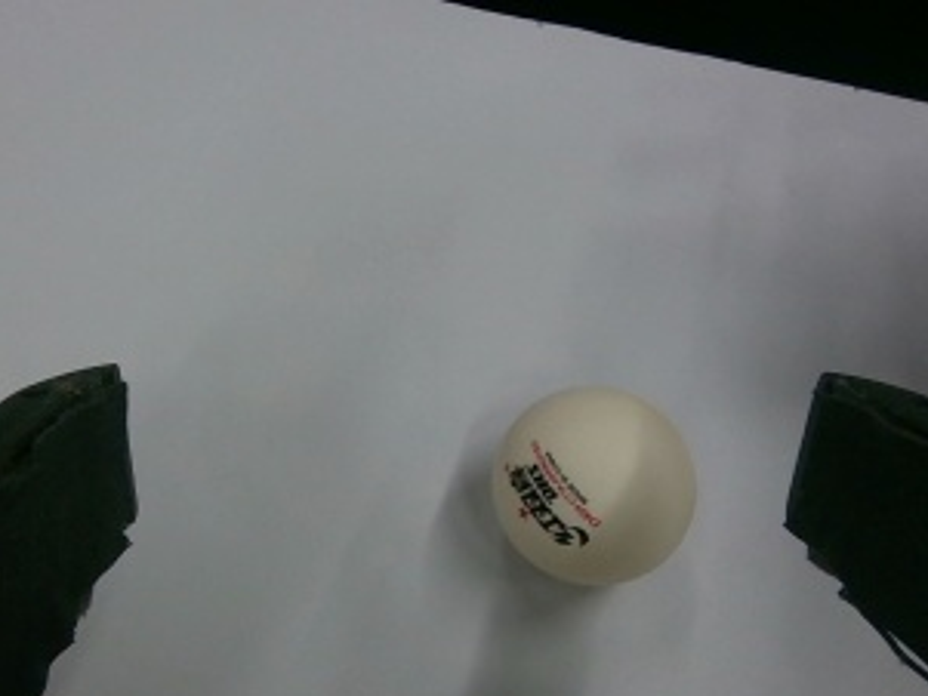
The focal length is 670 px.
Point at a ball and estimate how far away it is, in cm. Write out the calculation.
Location: (596, 481)
Opposite edges: (491, 486), (695, 486)
Size in pixels = 695 − 491 = 204 px
Actual size ≈ 3.8 cm
Depth = focal length × actual size / size in pixels = 670 × 3.8 / 204 = 12.5 cm
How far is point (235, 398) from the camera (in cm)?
16.8
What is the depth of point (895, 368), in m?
0.184
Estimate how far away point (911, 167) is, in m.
0.236
